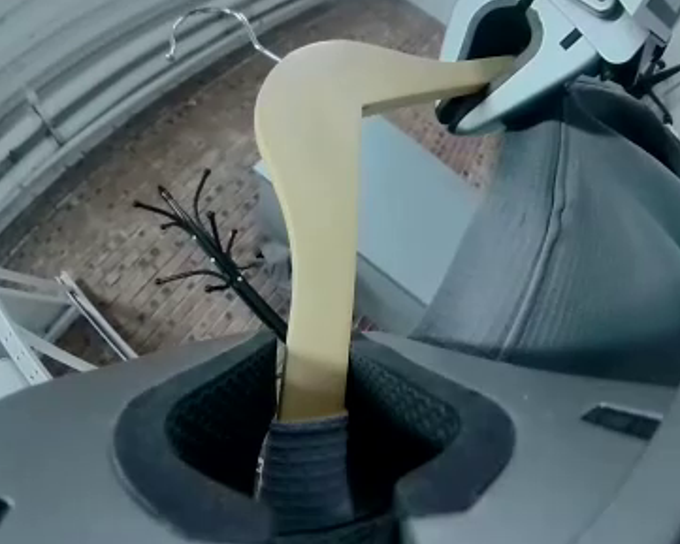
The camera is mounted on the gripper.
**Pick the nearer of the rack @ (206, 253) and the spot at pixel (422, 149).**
the rack @ (206, 253)

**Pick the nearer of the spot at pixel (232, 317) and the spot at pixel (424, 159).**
the spot at pixel (424, 159)

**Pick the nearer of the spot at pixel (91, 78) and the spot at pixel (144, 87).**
the spot at pixel (91, 78)

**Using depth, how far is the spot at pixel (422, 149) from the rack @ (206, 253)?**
86.6 cm

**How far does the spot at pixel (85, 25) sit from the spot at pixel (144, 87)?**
50.8 cm

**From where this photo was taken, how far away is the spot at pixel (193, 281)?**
123.5 cm

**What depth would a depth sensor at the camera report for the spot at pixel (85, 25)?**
75.8 cm

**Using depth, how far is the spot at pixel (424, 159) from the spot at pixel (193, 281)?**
113.6 cm

